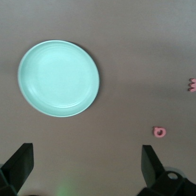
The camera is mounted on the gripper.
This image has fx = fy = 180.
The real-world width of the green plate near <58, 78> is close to 202 millimetres.
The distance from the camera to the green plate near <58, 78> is 475 millimetres.
